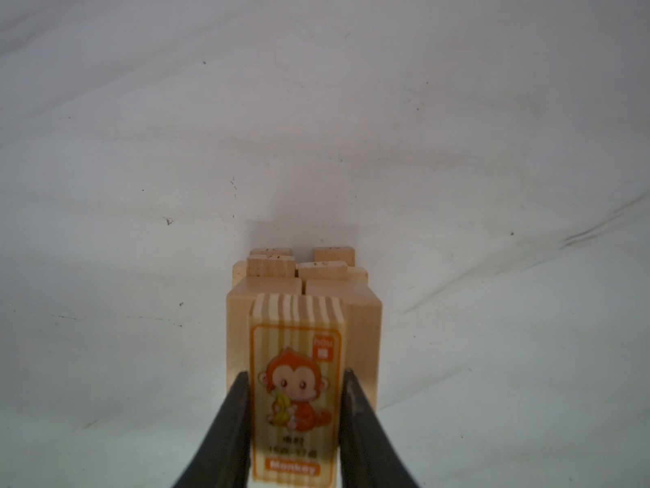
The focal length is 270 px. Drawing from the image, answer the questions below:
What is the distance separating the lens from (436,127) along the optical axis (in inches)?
6.85

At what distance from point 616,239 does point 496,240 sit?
0.071m

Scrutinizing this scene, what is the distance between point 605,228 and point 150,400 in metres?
0.311

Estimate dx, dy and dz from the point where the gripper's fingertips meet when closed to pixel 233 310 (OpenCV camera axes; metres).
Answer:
(-0.024, -0.021, 0.011)

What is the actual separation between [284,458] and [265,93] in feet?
0.561

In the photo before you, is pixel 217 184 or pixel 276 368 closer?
pixel 276 368

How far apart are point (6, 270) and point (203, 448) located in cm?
21.7

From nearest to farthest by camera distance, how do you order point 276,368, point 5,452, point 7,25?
point 276,368, point 7,25, point 5,452

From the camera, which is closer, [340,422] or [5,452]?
[340,422]

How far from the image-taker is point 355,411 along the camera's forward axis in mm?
77

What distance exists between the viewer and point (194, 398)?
18.2 cm

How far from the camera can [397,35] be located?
0.546ft

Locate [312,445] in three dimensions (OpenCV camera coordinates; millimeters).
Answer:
(-4, 57, 86)

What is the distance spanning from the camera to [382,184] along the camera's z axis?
0.175 m

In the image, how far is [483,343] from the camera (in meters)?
0.191

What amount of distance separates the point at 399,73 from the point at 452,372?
0.591 feet

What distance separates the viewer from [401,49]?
6.60 inches

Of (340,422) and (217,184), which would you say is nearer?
(340,422)

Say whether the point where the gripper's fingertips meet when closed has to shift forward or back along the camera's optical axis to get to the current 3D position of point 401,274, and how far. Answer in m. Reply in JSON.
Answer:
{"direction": "forward", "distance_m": 0.087}

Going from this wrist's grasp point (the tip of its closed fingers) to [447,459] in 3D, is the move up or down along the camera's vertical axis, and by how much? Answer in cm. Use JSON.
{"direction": "down", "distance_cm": 8.7}

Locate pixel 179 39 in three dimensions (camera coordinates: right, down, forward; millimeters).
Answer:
(-92, -121, 156)

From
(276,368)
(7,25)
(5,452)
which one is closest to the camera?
(276,368)

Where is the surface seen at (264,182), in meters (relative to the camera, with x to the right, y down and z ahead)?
(-0.040, -0.037, 0.169)

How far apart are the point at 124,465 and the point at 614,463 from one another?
0.326m

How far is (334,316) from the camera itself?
0.082 m

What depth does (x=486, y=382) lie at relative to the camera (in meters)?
0.194

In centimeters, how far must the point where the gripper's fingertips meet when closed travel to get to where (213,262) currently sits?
10.4
